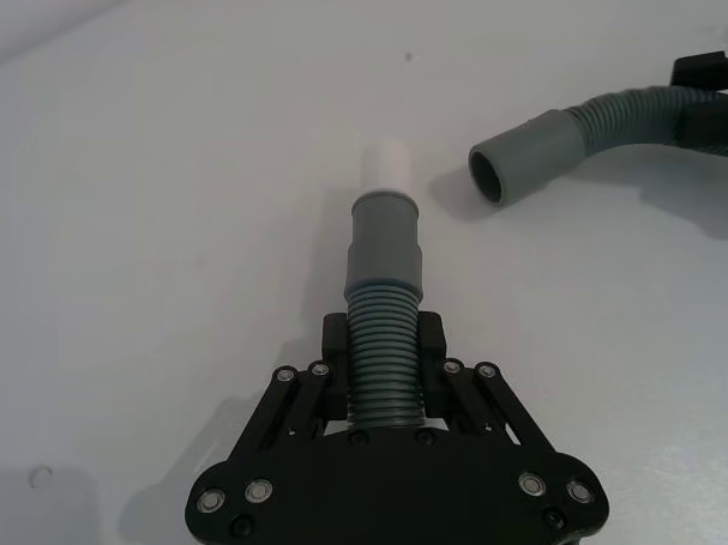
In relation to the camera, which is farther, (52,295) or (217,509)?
(52,295)

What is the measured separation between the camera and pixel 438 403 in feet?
0.455

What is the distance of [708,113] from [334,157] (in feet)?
0.469

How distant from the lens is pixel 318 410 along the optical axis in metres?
0.133

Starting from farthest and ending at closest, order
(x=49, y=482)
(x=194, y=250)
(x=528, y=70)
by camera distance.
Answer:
(x=528, y=70) → (x=194, y=250) → (x=49, y=482)

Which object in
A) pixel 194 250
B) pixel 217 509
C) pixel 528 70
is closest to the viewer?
pixel 217 509

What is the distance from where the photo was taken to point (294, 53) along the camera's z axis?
0.220m

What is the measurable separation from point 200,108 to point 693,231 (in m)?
0.213

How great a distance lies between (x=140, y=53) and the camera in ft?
0.675

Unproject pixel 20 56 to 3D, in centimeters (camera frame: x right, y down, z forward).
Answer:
(-14.3, -9.0, 19.5)

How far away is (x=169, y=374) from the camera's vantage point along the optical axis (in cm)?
14.1

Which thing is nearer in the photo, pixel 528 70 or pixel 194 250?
pixel 194 250

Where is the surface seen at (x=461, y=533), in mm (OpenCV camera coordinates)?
(18, 48, 86)

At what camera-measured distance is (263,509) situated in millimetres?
93

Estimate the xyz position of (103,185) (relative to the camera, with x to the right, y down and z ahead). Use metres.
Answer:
(-0.094, -0.032, 0.169)

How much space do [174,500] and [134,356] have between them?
1.71 inches

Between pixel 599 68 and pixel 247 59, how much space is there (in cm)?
18.4

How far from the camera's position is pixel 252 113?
7.76 inches

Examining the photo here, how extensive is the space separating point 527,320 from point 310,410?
86mm

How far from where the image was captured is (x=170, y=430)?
0.134 meters

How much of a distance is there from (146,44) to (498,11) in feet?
0.615

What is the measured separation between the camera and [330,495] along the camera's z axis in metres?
0.092

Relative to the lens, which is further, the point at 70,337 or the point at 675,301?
the point at 675,301
